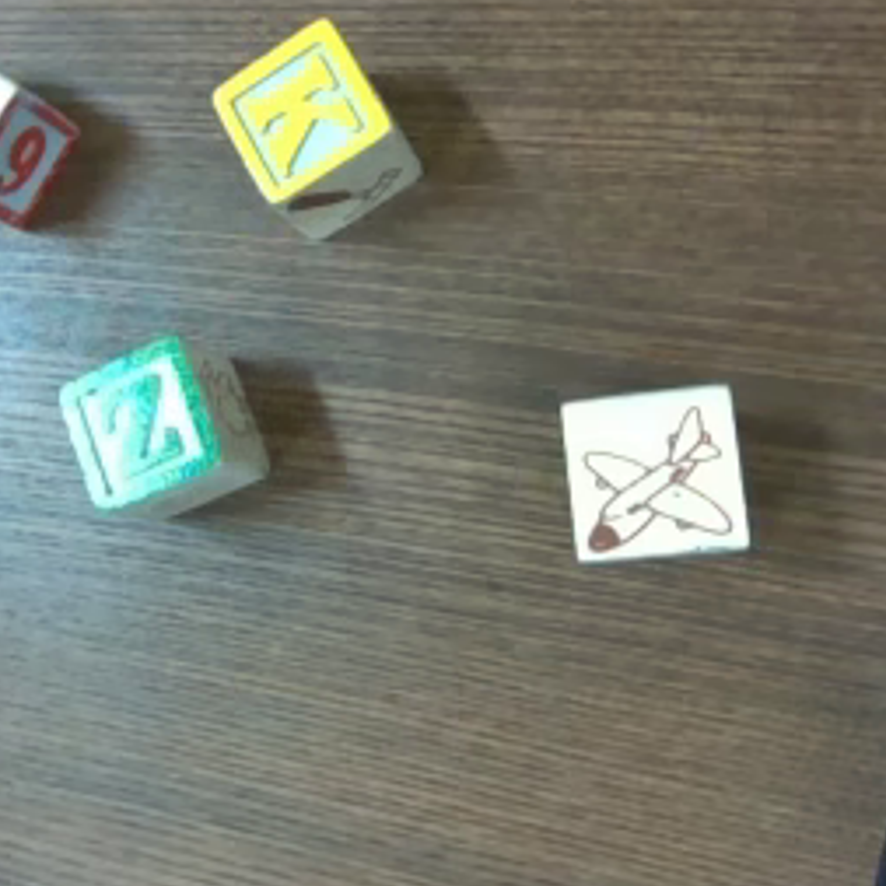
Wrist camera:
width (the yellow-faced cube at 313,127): 0.030 meters
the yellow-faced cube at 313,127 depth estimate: 0.229 meters
